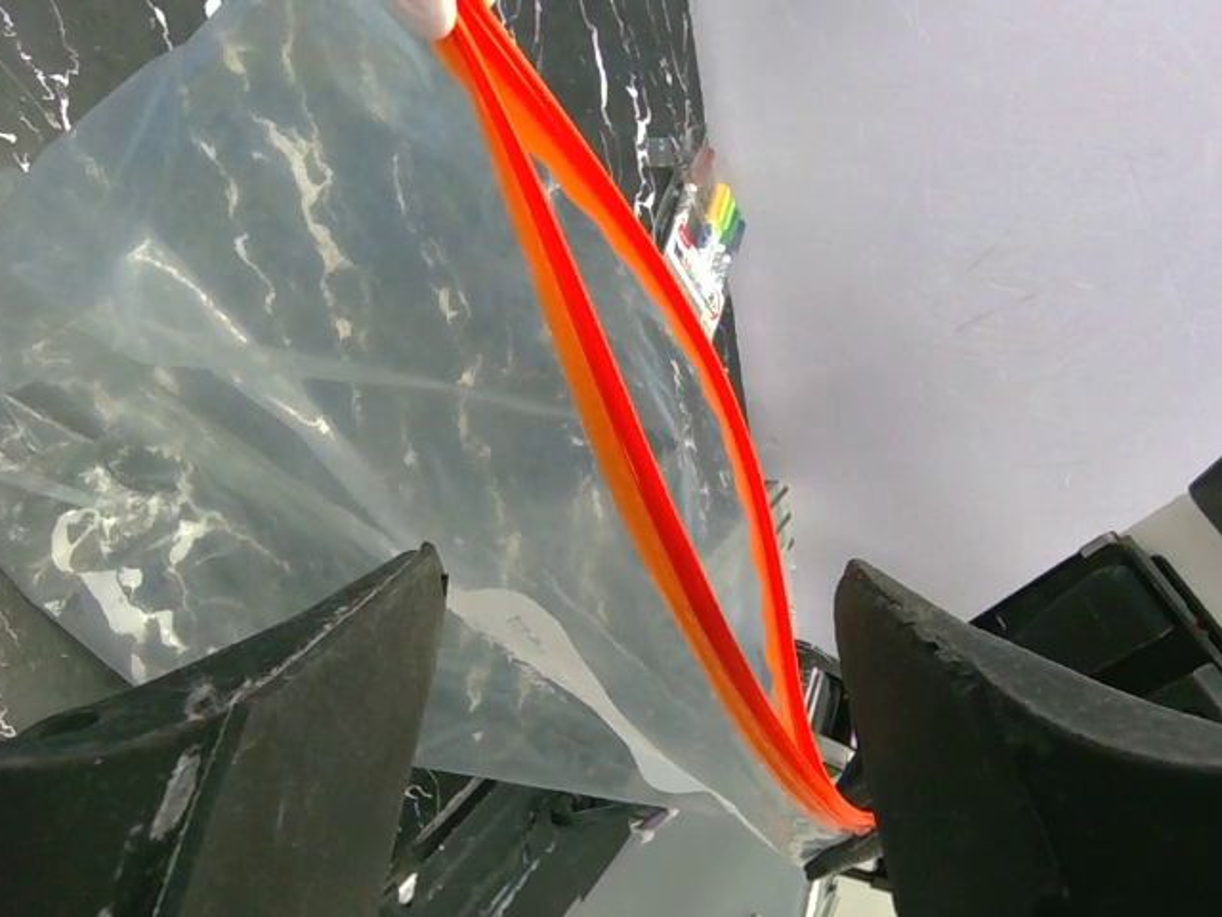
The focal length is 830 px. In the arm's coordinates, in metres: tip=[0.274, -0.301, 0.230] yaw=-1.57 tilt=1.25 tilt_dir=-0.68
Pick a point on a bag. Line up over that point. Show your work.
Bag: pixel (291, 342)
Spot straight below the gripper: (26, 511)
Gap right in the picture: about 0.097 m
Gap up in the picture: about 0.060 m
Picture right, in the arm's axes = (cos(yaw), sin(yaw)) = (cos(-1.57), sin(-1.57)) = (0.001, -1.000)
Picture up, in the arm's axes = (-sin(yaw), cos(yaw)) = (1.000, 0.001)
Move = gap right * picture right + gap up * picture up = 0.097 * (0.001, -1.000) + 0.060 * (1.000, 0.001) = (0.060, -0.097) m
Target = tip + move = (0.274, -0.301) + (0.060, -0.097) = (0.334, -0.398) m
Distance to move = sqrt(0.060^2 + (-0.097)^2) = 0.114 m
Lined up before moving (within 0.02 m)? 0.114 >= 0.02, so no
